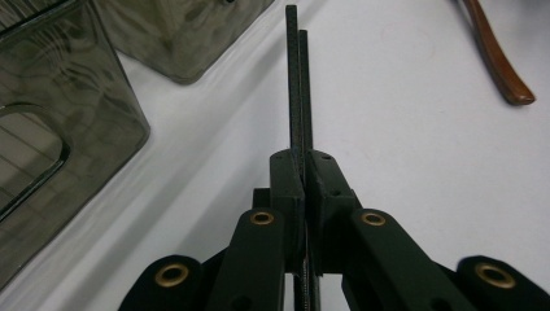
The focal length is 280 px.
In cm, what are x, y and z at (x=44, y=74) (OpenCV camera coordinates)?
(-6.6, -2.3, 8.0)

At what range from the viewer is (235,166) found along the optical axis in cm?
14.4

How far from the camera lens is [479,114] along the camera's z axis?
0.177 meters

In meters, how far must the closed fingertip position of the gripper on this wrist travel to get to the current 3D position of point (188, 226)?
0.057

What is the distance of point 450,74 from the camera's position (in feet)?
0.625

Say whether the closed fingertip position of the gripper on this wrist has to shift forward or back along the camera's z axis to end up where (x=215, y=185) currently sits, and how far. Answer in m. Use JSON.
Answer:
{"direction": "forward", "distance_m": 0.025}

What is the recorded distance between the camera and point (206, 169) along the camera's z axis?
0.142 metres

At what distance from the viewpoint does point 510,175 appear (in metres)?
0.159

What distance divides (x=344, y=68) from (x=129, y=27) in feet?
0.413

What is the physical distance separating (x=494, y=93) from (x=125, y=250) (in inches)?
9.31

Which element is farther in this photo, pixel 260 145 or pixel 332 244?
pixel 260 145

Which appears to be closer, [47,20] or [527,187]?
[47,20]

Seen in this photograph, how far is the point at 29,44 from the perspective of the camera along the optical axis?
0.073 metres

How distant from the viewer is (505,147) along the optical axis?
168 millimetres

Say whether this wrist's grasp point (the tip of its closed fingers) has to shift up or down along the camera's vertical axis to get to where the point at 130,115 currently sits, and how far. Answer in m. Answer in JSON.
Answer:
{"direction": "up", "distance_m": 0.025}

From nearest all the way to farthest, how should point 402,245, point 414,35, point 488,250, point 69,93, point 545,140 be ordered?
point 402,245 < point 69,93 < point 488,250 < point 545,140 < point 414,35

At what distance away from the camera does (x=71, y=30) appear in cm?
8.1

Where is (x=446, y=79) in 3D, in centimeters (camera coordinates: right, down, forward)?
(11.5, -5.1, 18.8)

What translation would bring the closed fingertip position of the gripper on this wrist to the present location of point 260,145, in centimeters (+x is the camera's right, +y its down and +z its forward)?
(-1.8, -1.3, 3.8)

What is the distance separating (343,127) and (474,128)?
0.275 feet

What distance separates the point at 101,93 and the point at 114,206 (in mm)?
54

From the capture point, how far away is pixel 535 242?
0.143 meters

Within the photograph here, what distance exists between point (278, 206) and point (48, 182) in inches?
3.32

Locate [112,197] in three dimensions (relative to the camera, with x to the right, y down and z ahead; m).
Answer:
(-0.076, 0.020, 0.131)

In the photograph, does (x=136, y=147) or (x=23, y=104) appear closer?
(x=23, y=104)

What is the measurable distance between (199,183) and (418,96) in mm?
144

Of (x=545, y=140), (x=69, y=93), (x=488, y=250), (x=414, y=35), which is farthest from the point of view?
(x=414, y=35)
